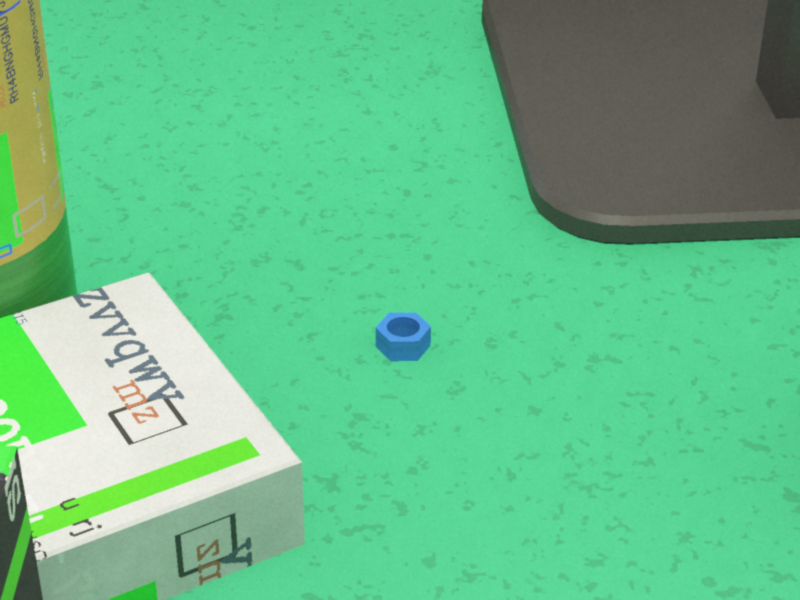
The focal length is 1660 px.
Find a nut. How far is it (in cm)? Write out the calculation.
Pixel: (403, 336)
Opposite edges: (376, 336), (430, 336)
Apparent span = 430 - 376 = 54 px
Real span ~ 1.4 cm
Depth = focal length * real span / apparent span = 1660 * 1.4 / 54 = 43.0 cm
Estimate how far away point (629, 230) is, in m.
0.480
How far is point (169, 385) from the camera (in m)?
0.388
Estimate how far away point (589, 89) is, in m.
0.540
